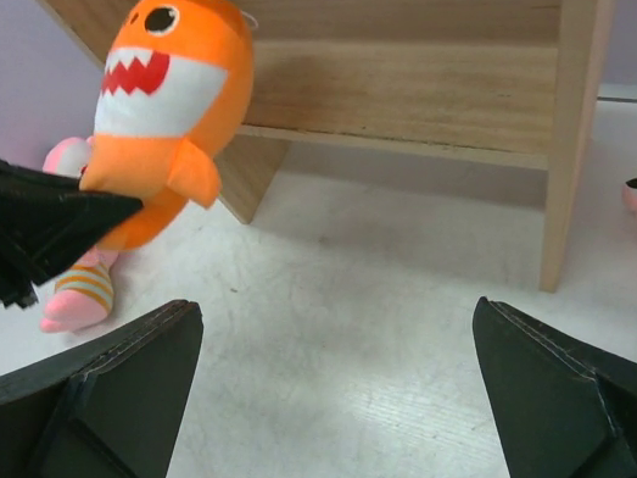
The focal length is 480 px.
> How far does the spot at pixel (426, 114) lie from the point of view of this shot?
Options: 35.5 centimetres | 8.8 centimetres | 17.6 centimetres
35.5 centimetres
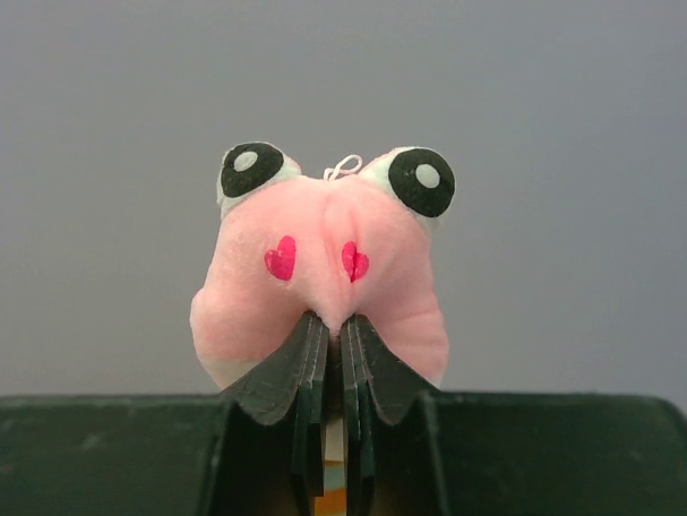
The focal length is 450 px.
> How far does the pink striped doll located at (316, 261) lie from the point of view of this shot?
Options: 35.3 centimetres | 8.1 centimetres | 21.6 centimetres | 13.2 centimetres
13.2 centimetres
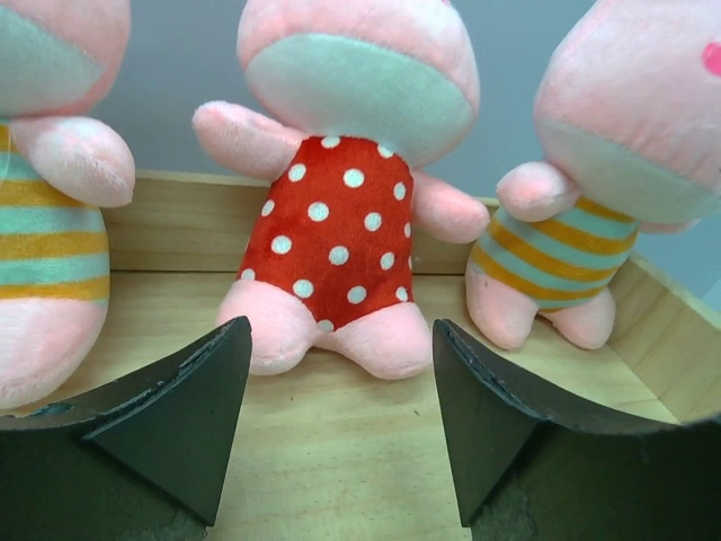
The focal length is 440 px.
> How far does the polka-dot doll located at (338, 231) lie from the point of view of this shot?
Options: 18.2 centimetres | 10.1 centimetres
18.2 centimetres
